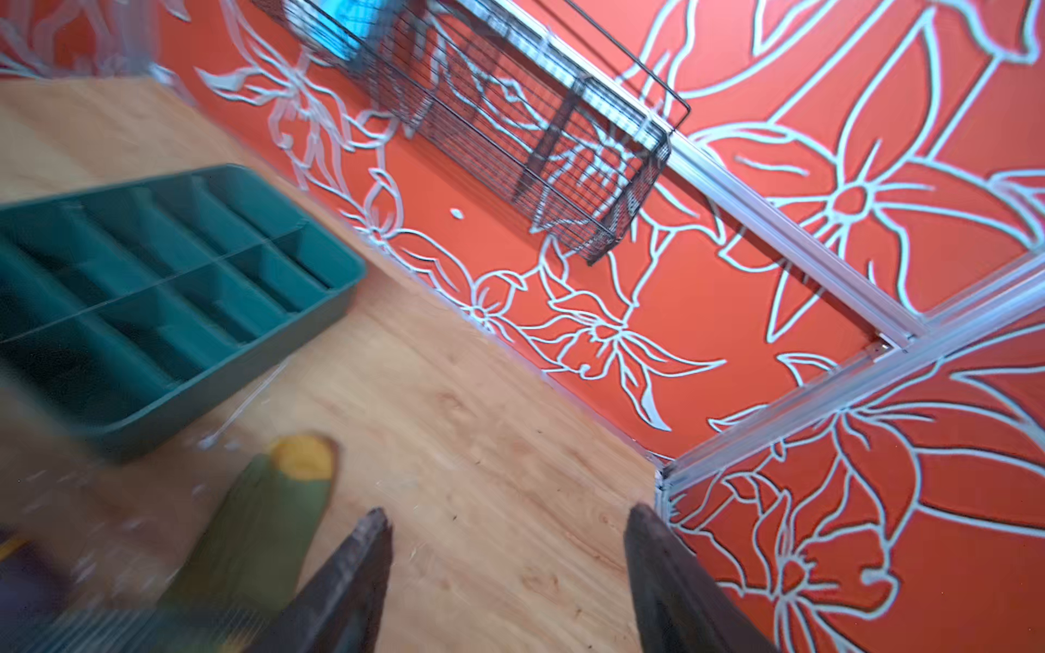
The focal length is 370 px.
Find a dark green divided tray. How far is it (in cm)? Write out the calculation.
Pixel: (168, 282)
Edge pixels: (95, 189), (236, 390)
Apparent size = √((236 - 95)² + (390 - 189)²) = 246 px
Physical size ≈ 24.3 cm
Depth = focal length · physical size / apparent size = 370 · 24.3 / 246 = 36.5 cm
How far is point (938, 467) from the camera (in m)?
0.371
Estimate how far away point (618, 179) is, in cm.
48.4
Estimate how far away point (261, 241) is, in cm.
45.5
